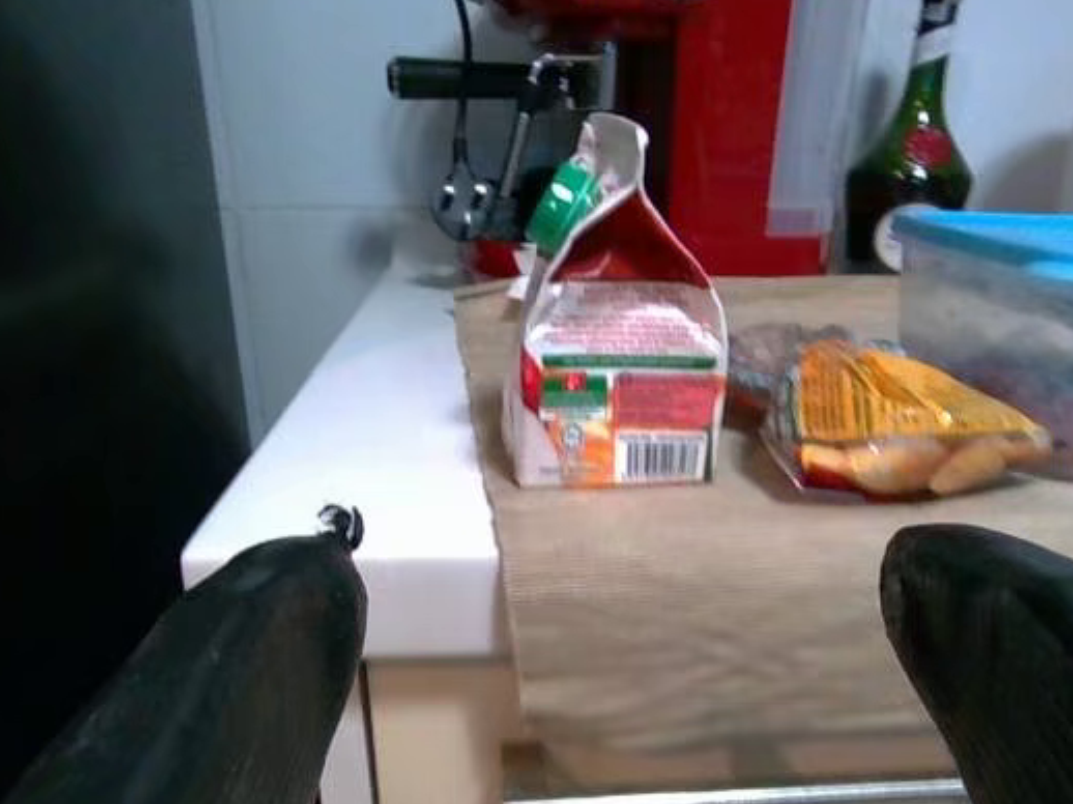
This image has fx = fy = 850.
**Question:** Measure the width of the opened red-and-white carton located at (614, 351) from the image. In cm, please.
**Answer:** 6.2 centimeters.

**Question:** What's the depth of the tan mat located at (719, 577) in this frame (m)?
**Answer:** 0.248 meters.

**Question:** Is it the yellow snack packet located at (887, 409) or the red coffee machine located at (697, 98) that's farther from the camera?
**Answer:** The red coffee machine.

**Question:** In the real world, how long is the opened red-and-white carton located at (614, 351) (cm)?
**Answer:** 11.3 centimeters.

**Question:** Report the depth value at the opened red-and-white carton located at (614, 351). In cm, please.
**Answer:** 26.6 centimeters.

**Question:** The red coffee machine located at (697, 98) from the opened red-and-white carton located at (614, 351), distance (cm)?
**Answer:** 33.5 centimeters.

